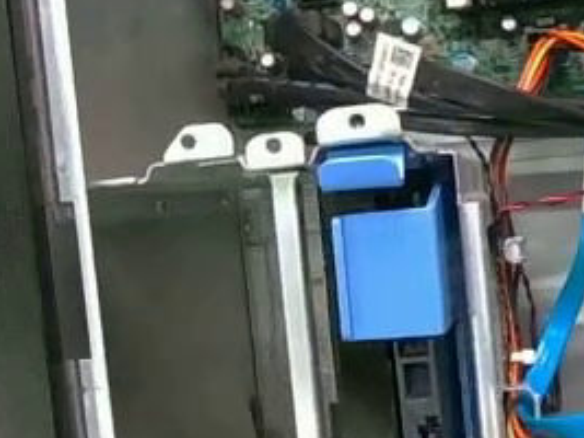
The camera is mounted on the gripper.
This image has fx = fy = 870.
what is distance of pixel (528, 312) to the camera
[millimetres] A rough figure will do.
287

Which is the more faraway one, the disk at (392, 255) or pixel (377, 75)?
pixel (377, 75)

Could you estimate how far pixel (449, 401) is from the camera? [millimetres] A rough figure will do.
183

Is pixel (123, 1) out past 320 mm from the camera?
no

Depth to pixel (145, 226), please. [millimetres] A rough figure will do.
254

